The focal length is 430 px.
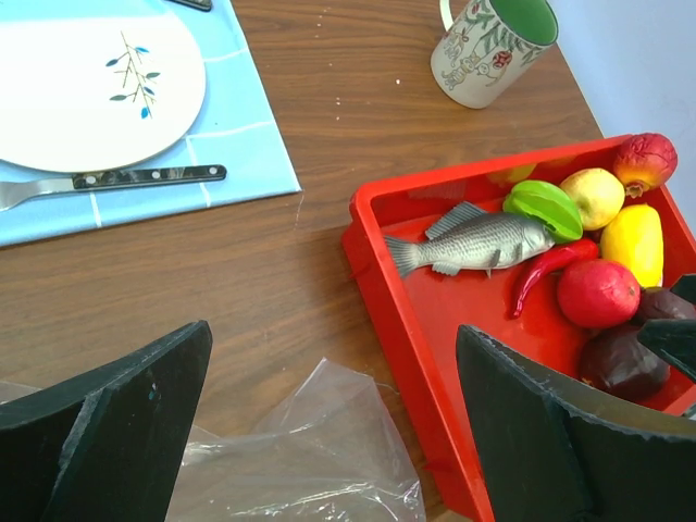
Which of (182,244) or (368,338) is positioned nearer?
(182,244)

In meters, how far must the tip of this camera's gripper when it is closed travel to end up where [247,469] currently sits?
0.218

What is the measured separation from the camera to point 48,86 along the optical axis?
330mm

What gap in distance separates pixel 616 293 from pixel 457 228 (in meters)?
0.176

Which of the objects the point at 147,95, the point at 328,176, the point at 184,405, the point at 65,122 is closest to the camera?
the point at 184,405

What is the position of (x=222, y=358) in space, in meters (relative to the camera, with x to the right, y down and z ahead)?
(-0.103, 0.073, 0.328)

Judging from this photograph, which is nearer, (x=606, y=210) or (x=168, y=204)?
(x=168, y=204)

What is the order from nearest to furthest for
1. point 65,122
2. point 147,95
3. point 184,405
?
1. point 184,405
2. point 65,122
3. point 147,95

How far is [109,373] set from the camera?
0.095 meters

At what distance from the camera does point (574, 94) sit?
65.3 centimetres

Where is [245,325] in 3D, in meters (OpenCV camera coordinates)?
(-0.089, 0.050, 0.343)

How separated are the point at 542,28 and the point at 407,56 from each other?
0.506 ft

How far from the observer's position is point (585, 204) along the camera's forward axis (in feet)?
1.578

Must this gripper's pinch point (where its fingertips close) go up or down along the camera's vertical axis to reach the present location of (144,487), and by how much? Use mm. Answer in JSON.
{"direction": "down", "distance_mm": 29}

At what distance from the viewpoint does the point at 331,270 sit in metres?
0.389

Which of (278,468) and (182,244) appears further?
(182,244)

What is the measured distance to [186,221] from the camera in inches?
13.79

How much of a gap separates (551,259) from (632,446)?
0.451 m

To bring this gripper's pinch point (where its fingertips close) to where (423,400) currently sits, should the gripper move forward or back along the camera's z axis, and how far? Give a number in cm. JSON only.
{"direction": "forward", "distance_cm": 18.6}

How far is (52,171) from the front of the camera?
0.310 m

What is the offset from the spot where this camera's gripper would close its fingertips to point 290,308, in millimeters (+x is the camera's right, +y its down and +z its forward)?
(-47, 13, 215)

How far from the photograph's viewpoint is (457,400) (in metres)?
0.393

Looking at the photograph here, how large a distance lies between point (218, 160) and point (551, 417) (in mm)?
357

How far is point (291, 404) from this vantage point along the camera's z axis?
338mm

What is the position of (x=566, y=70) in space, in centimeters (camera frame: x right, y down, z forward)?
(33.4, -30.8, 66.5)

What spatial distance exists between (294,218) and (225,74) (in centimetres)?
15.6

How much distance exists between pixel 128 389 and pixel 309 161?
0.351 meters
